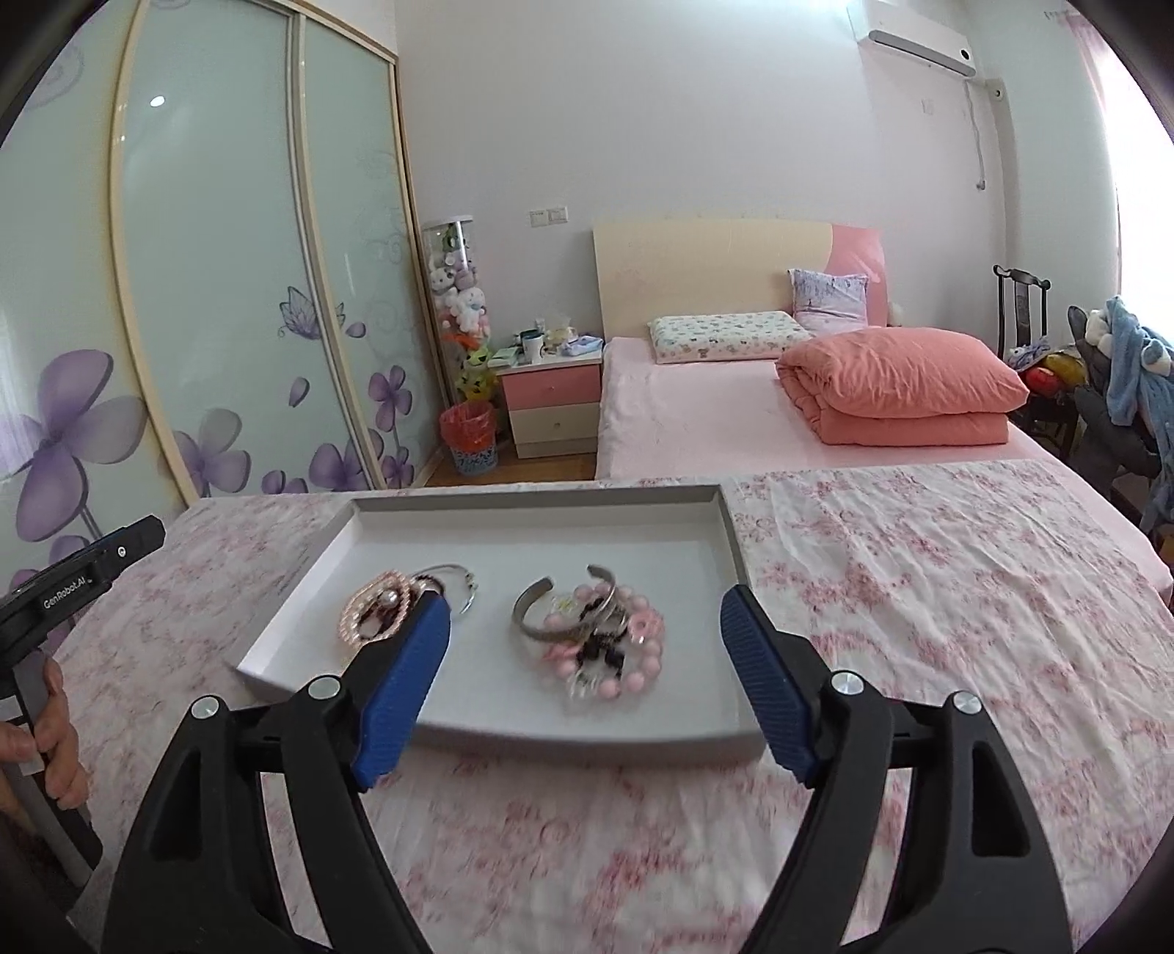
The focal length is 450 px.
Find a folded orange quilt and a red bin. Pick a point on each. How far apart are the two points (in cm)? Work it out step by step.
Folded orange quilt: at (903, 395), depth ≈ 90.4 cm
Red bin: at (468, 432), depth ≈ 196.1 cm
Gap in the image plane ≈ 130.2 cm
Depth gap = 196.1 − 90.4 = 105.7 cm
Straight-line distance = √(gap in the image plane² + depth gap²) = √(130.2² + 105.7²) = 167.7 cm
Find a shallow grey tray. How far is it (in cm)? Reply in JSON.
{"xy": [543, 505], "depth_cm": 36.0}
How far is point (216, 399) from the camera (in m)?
0.885
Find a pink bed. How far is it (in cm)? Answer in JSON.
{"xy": [696, 412], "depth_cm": 130.3}
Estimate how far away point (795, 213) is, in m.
1.777
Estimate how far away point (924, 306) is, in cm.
188.6
